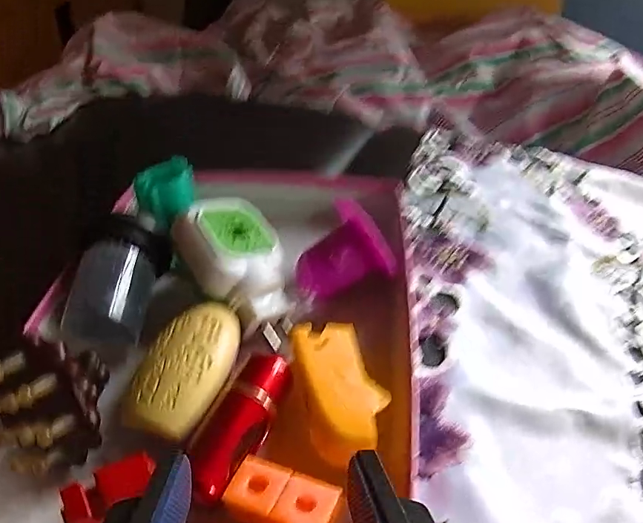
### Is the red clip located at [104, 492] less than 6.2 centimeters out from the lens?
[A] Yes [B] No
B

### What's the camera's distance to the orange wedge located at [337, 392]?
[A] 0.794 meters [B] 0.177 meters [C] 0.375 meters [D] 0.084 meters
B

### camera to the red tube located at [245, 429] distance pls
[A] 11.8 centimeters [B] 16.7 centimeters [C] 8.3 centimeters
B

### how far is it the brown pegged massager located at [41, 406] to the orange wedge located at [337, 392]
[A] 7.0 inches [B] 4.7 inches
B

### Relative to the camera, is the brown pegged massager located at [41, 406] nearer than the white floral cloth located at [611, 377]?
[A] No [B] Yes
B

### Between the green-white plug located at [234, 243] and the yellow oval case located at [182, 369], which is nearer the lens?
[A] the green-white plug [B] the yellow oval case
B

